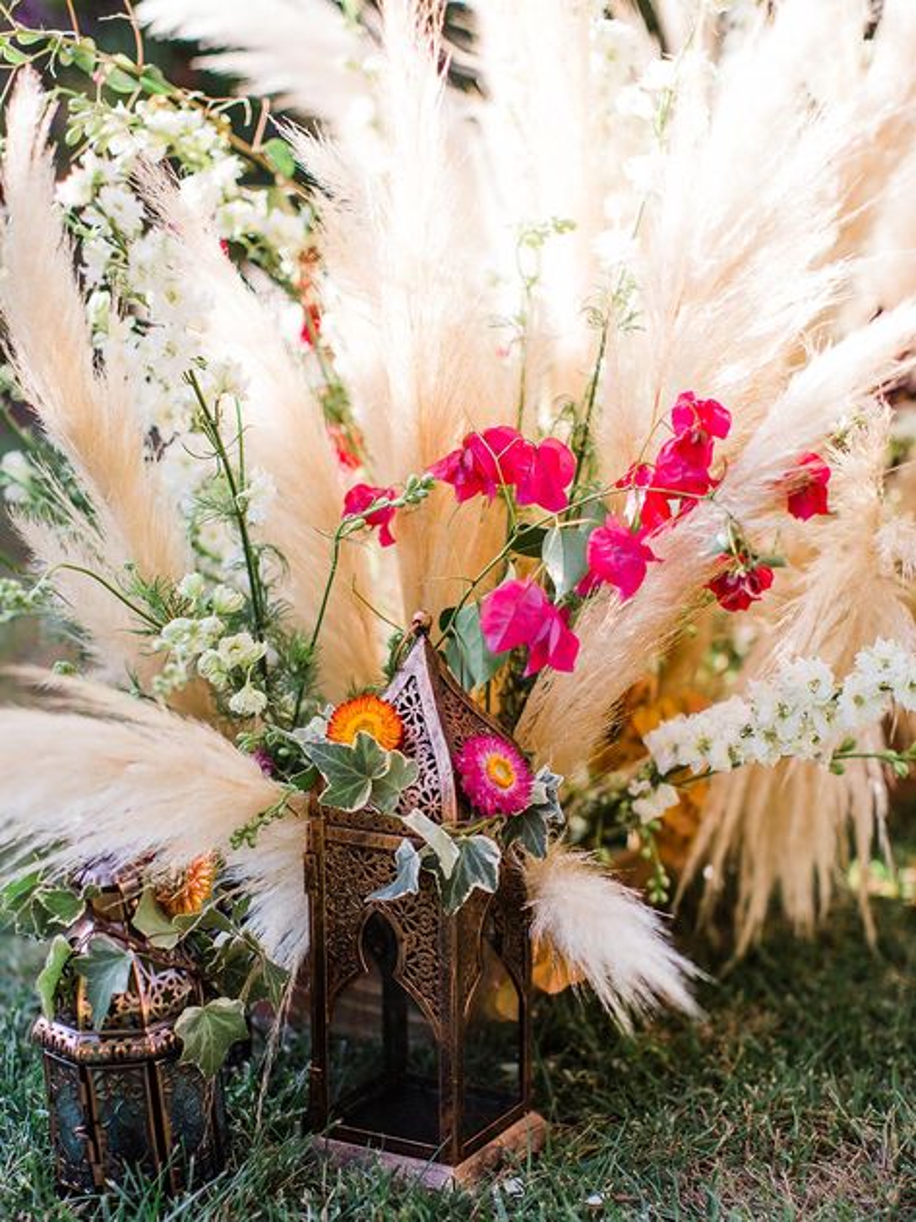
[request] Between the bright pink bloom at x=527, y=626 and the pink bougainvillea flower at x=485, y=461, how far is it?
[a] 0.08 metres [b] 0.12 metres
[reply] b
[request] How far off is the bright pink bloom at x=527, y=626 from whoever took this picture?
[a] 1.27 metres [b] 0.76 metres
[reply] a
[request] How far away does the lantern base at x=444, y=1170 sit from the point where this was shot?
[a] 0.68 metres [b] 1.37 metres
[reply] b
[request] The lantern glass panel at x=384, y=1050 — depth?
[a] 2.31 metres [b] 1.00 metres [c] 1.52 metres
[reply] c
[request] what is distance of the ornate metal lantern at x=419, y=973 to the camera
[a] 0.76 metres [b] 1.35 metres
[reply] b
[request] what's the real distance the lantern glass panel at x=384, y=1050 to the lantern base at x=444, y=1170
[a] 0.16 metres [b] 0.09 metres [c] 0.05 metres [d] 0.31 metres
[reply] a
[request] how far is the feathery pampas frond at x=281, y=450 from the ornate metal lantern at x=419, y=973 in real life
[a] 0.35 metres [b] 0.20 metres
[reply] a
